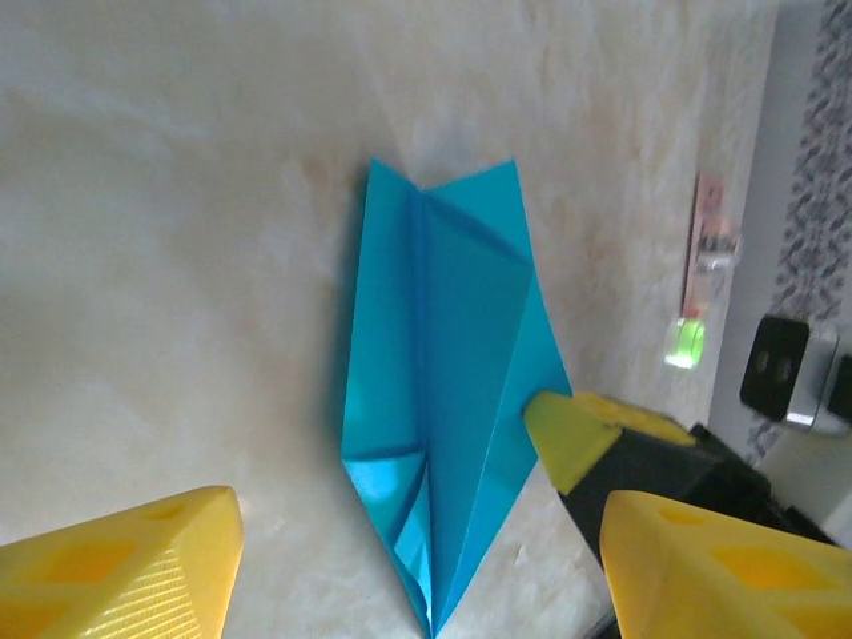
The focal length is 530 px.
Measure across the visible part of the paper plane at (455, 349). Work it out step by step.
Actual size ≈ 17.4 cm
Edge pixels: (455, 181), (455, 607)
Size in pixels = 607 - 181 = 426 px
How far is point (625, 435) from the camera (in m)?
0.19
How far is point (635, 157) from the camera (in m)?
0.35
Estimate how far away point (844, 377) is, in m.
0.18
